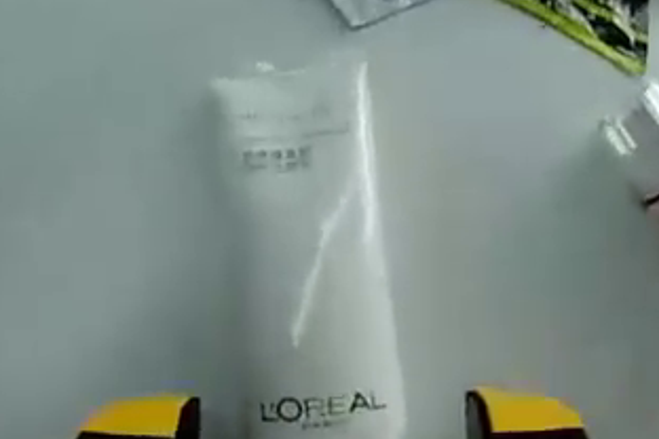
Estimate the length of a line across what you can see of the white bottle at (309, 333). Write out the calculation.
Actual span: about 4.3 cm
Edge pixels: (248, 339), (393, 325)
Span in the image = sqrt((393 - 248)^2 + (339 - 325)^2) = 146 px
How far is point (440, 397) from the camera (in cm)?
13.5
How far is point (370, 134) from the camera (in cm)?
15.8
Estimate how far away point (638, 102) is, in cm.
14.9
